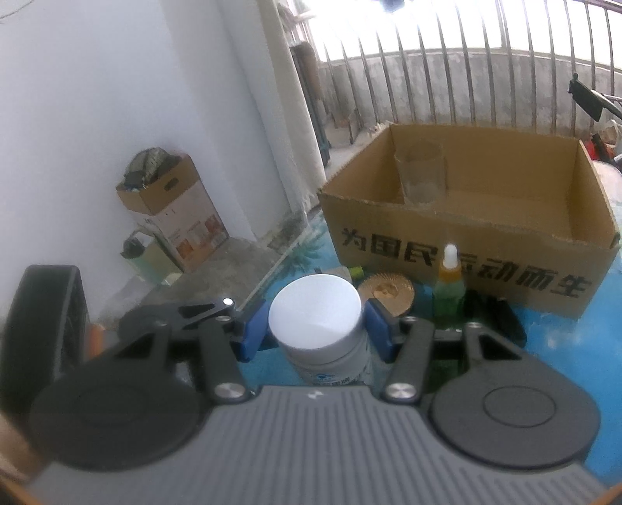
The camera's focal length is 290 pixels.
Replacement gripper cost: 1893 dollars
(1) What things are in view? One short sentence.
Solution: There are cardboard boxes, a white-lidded container, a clear cup, a green dropper bottle, a round tan object and a metal railing.
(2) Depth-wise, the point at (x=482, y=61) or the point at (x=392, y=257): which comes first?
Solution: the point at (x=392, y=257)
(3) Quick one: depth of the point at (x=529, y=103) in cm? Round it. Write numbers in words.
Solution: one hundred forty-eight centimetres
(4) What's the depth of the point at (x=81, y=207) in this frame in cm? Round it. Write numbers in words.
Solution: one hundred twenty-five centimetres
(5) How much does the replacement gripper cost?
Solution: 1893 dollars
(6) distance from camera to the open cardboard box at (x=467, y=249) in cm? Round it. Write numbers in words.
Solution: twenty-six centimetres
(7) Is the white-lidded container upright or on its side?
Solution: Upright, with its lid on
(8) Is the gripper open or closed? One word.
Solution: Open
